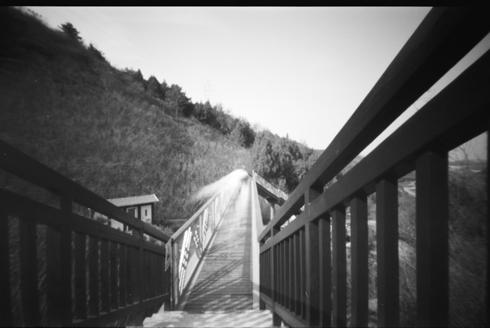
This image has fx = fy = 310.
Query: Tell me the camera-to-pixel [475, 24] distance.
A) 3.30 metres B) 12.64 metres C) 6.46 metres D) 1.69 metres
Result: D)
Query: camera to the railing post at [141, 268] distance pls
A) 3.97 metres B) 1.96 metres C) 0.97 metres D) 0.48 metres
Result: A)
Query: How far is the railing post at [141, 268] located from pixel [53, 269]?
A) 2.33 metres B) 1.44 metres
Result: B)
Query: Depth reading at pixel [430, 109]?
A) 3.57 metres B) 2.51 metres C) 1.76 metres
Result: C)
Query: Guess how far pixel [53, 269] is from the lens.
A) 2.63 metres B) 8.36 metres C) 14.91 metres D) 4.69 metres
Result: A)
